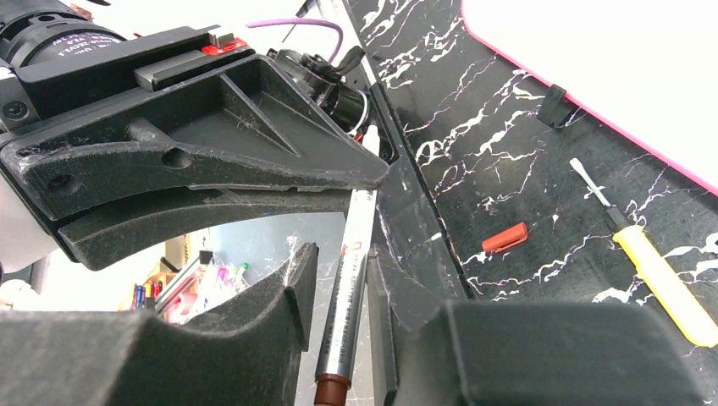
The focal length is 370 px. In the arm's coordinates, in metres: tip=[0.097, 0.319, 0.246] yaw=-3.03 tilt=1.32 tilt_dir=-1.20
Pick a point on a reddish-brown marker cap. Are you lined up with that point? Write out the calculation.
Reddish-brown marker cap: at (515, 236)
Going straight down, the gripper lands at: (544, 291)
Gap right in the picture ≈ -0.013 m
Gap up in the picture ≈ 0.048 m
Picture right, in the arm's axes = (cos(yaw), sin(yaw)) = (cos(-3.03), sin(-3.03)) = (-0.994, -0.111)
Picture up, in the arm's axes = (-sin(yaw), cos(yaw)) = (0.111, -0.994)
Move = gap right * picture right + gap up * picture up = -0.013 * (-0.994, -0.111) + 0.048 * (0.111, -0.994) = (0.018, -0.046) m
Target = tip + move = (0.097, 0.319) + (0.018, -0.046) = (0.115, 0.273) m
Length of the move = sqrt(0.018^2 + (-0.046)^2) = 0.049 m
Lined up (within 0.02 m)? 0.049 >= 0.02, so no
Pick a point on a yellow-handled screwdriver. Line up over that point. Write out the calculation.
Yellow-handled screwdriver: at (694, 321)
Going straight down, the gripper lands at: (544, 291)
Gap right in the picture ≈ 0.089 m
Gap up in the picture ≈ -0.027 m
Picture right, in the arm's axes = (cos(yaw), sin(yaw)) = (cos(-3.03), sin(-3.03)) = (-0.994, -0.111)
Picture up, in the arm's axes = (-sin(yaw), cos(yaw)) = (0.111, -0.994)
Move = gap right * picture right + gap up * picture up = 0.089 * (-0.994, -0.111) + (-0.027) * (0.111, -0.994) = (-0.091, 0.017) m
Target = tip + move = (0.097, 0.319) + (-0.091, 0.017) = (0.006, 0.336) m
Length of the move = sqrt((-0.091)^2 + 0.017^2) = 0.093 m
Lined up already (within 0.02 m)? 0.093 >= 0.02, so no
